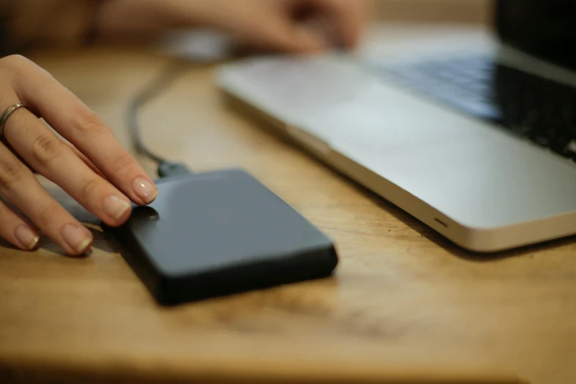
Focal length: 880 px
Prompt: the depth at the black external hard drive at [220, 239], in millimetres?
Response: 347 millimeters

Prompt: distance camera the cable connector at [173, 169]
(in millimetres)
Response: 433 millimeters

